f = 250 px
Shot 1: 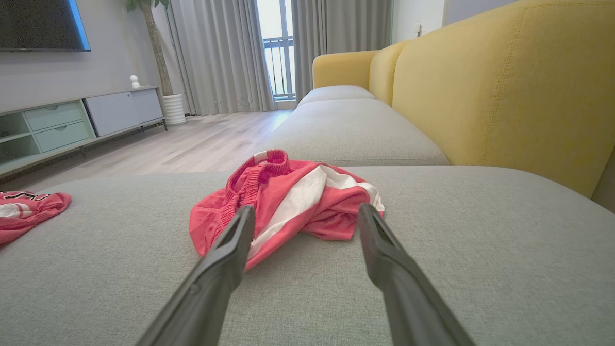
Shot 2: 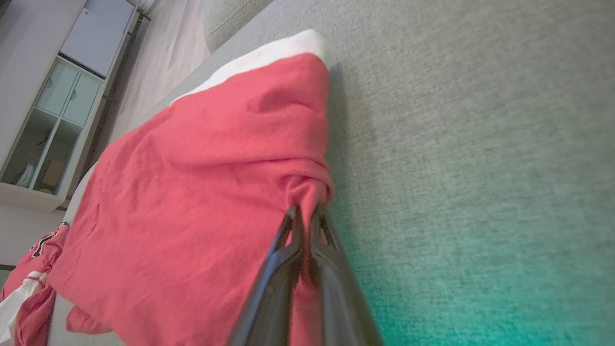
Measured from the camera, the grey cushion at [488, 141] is 9cm away.
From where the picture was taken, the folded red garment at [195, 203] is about 12cm away.
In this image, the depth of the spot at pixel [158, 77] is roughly 171cm.
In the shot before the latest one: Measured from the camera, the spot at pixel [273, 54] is 380cm away.
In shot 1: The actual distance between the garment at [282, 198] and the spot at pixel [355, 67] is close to 272cm.
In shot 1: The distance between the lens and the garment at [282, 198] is 28cm.
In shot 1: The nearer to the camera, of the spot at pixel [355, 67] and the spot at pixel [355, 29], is the spot at pixel [355, 67].
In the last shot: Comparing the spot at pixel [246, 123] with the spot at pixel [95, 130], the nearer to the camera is the spot at pixel [246, 123].
